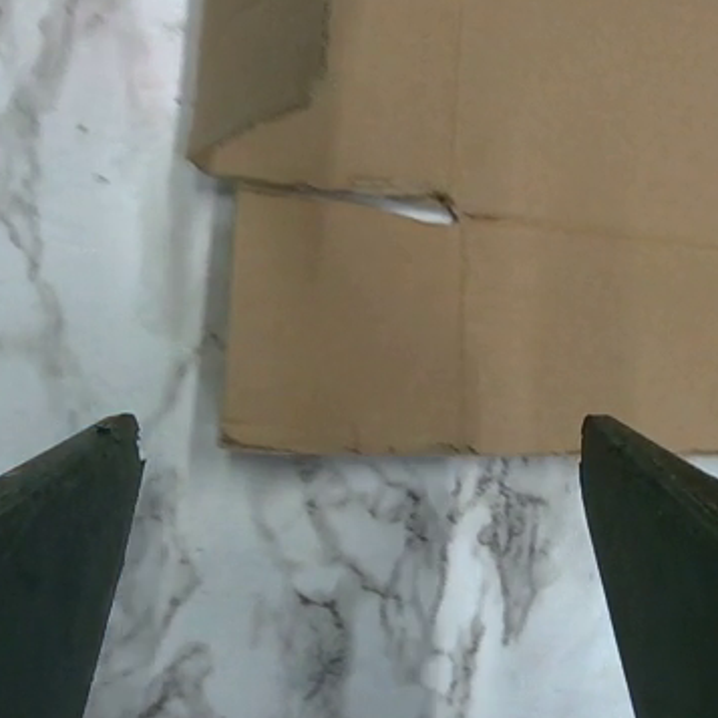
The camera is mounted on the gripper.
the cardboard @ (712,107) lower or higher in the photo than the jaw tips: higher
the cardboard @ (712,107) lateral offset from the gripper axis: right: 3.9 in
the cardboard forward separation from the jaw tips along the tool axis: 4.4 in
